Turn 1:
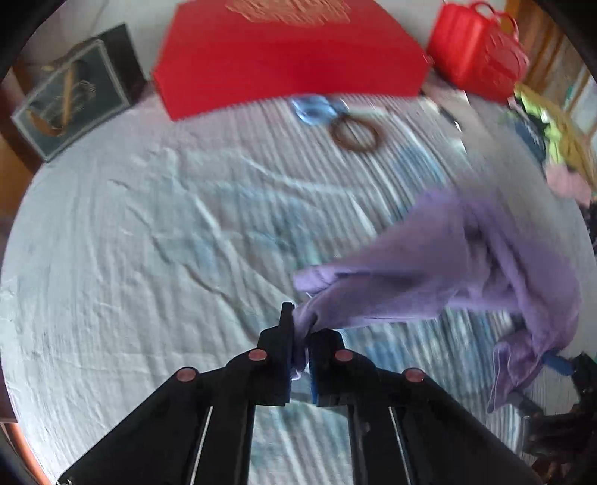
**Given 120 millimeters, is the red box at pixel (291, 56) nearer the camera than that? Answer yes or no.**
no

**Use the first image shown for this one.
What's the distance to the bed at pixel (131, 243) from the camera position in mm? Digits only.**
166

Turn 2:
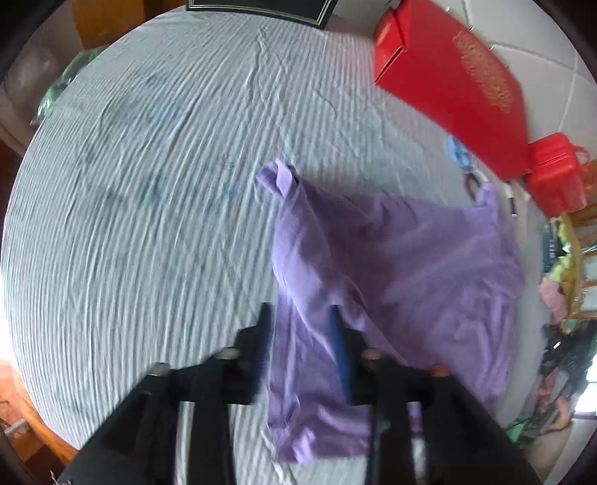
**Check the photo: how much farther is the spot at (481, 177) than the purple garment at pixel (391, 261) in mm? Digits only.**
76

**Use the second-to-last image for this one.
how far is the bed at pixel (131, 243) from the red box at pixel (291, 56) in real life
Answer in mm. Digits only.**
261

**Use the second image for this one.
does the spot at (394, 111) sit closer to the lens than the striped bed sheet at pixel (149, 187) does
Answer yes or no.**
no

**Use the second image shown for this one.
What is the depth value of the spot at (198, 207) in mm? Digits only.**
193

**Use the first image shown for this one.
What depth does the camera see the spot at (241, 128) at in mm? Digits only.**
217

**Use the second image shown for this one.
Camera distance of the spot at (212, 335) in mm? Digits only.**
183

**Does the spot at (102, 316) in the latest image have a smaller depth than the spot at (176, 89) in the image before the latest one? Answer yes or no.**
yes

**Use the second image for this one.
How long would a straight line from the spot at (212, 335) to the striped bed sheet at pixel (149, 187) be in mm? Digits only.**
151

